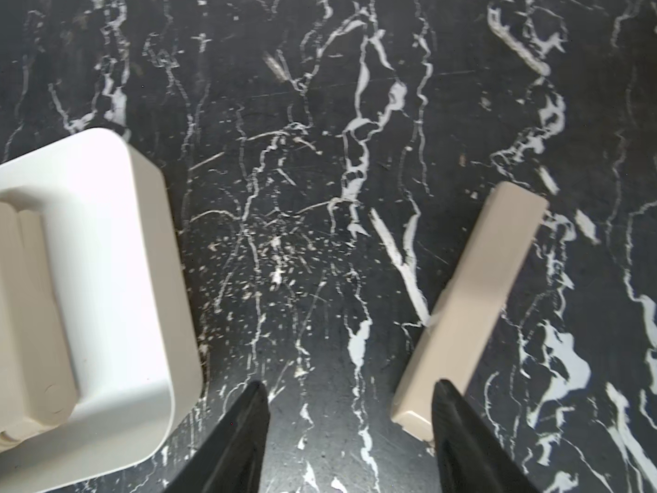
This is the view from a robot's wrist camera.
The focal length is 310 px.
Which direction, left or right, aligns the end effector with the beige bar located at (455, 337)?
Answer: right
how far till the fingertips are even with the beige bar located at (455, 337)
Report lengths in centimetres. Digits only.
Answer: 6.0
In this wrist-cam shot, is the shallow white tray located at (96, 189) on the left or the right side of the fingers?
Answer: left
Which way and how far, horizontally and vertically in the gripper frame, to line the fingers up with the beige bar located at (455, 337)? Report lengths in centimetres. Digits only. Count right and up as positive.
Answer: [5.3, -4.0]
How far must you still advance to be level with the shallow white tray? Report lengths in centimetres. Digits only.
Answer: 15.7
